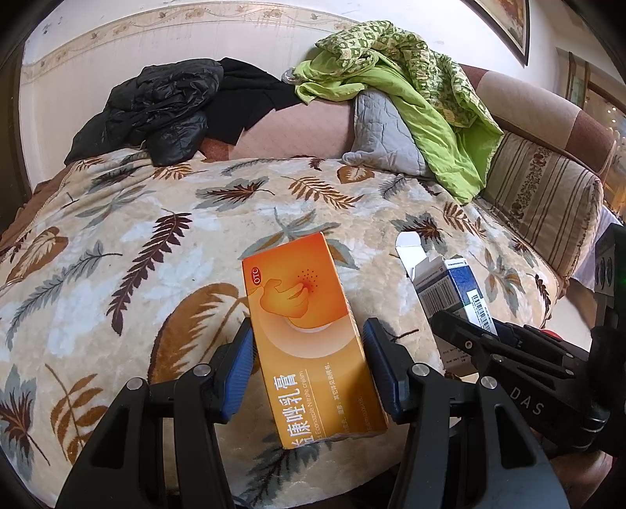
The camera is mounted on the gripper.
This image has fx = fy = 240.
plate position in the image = plate not visible
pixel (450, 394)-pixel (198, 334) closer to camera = pixel (450, 394)
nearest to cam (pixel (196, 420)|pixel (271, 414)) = pixel (196, 420)
